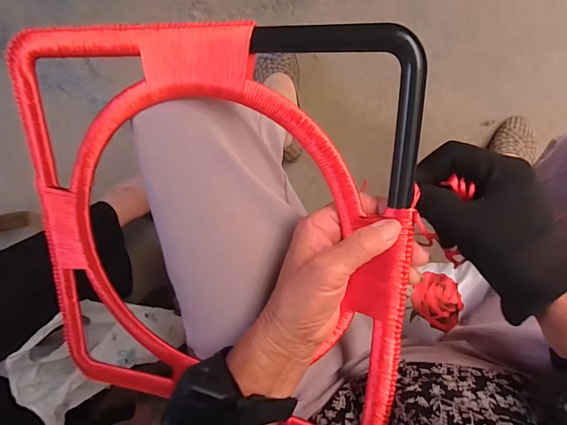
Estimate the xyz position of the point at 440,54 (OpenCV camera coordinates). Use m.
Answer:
(0.323, -0.319, 0.742)

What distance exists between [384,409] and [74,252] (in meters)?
0.318

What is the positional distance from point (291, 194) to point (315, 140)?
0.354 feet

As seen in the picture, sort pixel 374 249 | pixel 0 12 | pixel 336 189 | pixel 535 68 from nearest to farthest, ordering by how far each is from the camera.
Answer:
pixel 374 249 → pixel 336 189 → pixel 535 68 → pixel 0 12

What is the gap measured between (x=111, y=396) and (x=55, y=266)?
468 millimetres

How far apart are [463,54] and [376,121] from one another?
8.49 inches

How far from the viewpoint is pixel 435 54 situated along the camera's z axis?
74.4cm

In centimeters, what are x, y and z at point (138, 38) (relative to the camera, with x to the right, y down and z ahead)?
(-10.4, -12.7, 28.3)

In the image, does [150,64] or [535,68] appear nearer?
[150,64]

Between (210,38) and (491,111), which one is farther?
(491,111)

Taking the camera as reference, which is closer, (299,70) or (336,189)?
(336,189)

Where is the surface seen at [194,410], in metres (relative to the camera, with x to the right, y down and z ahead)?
(-0.058, 0.131, 0.238)

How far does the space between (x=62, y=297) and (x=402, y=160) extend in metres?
0.360

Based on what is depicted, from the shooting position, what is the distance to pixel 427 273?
426 mm

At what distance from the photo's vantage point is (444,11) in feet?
2.410

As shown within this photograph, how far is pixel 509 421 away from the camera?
0.227 m

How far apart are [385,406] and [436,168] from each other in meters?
0.188

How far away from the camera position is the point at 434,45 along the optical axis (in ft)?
2.427

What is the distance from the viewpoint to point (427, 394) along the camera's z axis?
0.260 meters

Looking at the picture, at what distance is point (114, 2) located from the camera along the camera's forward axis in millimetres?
876

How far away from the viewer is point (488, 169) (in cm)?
24.0

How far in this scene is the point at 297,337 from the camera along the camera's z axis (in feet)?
0.865

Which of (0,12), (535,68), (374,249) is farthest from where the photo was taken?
(0,12)
